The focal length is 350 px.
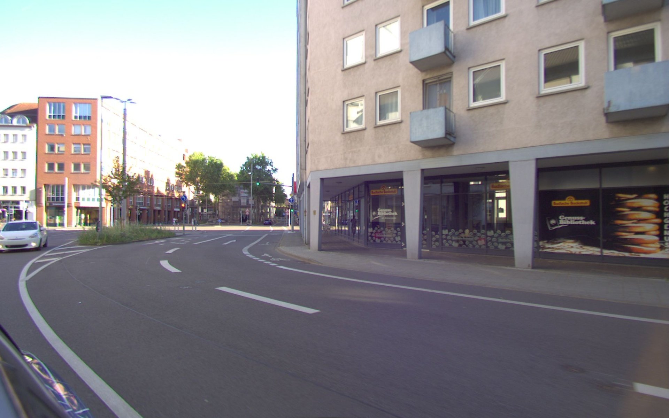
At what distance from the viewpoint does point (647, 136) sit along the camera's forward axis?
917 cm

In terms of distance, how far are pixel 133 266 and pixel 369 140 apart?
9.92m

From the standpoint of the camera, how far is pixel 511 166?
522 inches

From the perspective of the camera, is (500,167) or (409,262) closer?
(409,262)

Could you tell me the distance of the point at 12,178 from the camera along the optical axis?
6027 centimetres

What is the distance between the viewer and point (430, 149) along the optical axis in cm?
1297

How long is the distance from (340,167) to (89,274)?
9.97 m

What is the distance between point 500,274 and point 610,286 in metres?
2.45

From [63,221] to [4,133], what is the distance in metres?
17.2

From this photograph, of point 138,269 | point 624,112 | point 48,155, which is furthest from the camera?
point 48,155

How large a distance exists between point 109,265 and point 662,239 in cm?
1818

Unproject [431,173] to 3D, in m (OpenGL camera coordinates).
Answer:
(4.52, 1.47, -15.34)

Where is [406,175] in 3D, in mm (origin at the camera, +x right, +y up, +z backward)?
(2995, 1213, -13579)

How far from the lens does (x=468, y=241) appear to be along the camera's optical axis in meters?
15.0

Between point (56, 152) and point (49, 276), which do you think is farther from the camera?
point (56, 152)

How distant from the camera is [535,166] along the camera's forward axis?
35.5ft

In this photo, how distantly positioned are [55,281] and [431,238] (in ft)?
44.9

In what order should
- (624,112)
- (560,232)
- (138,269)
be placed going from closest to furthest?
(624,112), (138,269), (560,232)

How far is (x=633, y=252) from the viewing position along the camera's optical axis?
455 inches

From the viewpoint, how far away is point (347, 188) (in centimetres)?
2230

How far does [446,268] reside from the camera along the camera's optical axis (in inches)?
442

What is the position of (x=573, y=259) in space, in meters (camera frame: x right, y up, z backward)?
(8.80, -1.82, -12.56)

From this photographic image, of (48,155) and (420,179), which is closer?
(420,179)
